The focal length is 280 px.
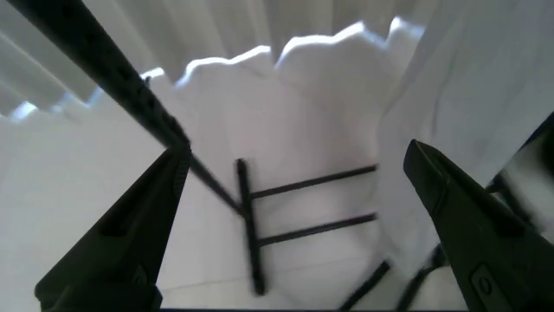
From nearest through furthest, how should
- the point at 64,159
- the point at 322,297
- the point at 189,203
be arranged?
1. the point at 322,297
2. the point at 189,203
3. the point at 64,159

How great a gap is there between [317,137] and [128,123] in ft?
2.359

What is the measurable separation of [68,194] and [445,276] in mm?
1202

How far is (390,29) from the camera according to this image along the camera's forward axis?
3.512ft

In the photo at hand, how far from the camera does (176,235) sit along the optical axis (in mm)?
859

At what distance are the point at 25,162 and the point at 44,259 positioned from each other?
16.38 inches

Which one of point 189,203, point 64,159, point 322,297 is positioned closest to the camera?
point 322,297

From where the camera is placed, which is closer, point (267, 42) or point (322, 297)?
point (322, 297)

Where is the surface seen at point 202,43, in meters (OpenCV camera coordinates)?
(-0.275, -0.432, 1.071)

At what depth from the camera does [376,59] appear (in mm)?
1056

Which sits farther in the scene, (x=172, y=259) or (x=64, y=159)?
(x=64, y=159)

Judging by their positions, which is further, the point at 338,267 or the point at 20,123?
the point at 20,123

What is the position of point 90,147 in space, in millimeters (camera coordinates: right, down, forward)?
(-695, -34, 1051)

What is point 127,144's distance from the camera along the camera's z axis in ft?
3.398

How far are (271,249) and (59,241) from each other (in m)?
0.701

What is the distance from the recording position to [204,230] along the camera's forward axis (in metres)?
0.854

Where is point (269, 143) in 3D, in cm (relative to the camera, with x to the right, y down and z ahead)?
(-1.8, -4.5, 95.8)

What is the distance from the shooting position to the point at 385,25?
1038 mm

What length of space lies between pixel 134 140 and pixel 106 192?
208mm

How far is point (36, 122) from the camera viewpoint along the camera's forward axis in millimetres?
1144

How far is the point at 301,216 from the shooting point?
2.727ft

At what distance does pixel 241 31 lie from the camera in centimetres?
104.4

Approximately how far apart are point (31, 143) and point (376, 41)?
1.415 m
